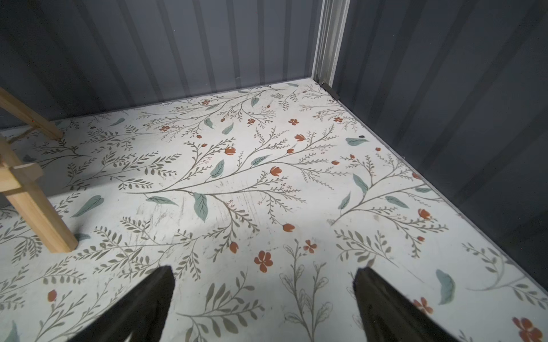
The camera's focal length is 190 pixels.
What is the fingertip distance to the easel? 207 millimeters in a straight line.
